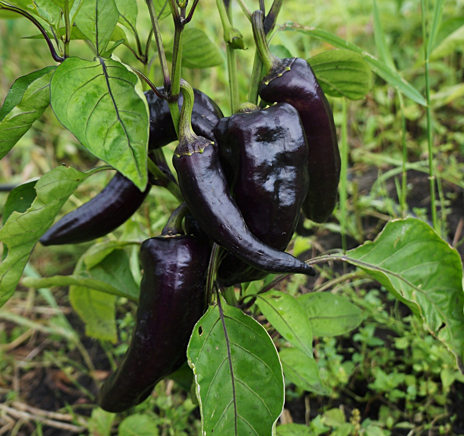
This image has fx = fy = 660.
Prompt: How much distance separates the camera from the leaf with hole located at column 235, row 373? Tell me briefly.
Response: That's 39.5 centimetres.

Prompt: Before the grasp: does the leaf with hole located at column 235, row 373 fit within a 7.7 centimetres grip aperture? (yes/no)
Response: yes

Prompt: what length is the green pepper stem located at column 263, row 43
Tell me briefly.
Response: around 3.8 centimetres

Prompt: dist the leaf with hole located at column 235, row 373 to the curved pepper located at column 311, row 116? Tell me briefly.
Response: Best guess: 16.3 centimetres.

Prompt: What is the longest measurement of the curved pepper located at column 311, row 116? Tell me briefly.
Response: 12.9 centimetres or so.

